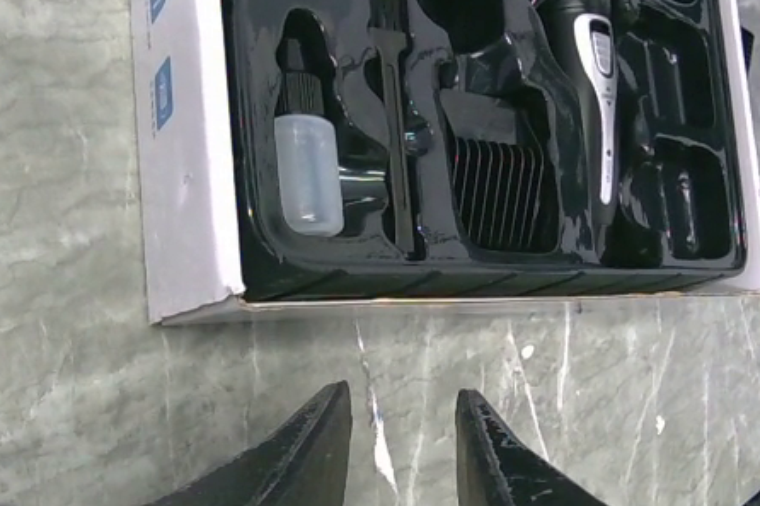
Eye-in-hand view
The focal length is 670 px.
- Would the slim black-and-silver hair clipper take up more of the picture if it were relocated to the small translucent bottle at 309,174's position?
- Yes
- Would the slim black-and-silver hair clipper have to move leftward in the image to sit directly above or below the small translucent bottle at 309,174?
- Yes
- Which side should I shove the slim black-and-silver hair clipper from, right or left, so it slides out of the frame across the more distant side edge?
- Right
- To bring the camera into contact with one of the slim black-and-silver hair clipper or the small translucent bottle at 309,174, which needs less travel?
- The small translucent bottle
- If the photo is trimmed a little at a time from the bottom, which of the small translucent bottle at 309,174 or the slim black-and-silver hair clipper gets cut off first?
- The small translucent bottle
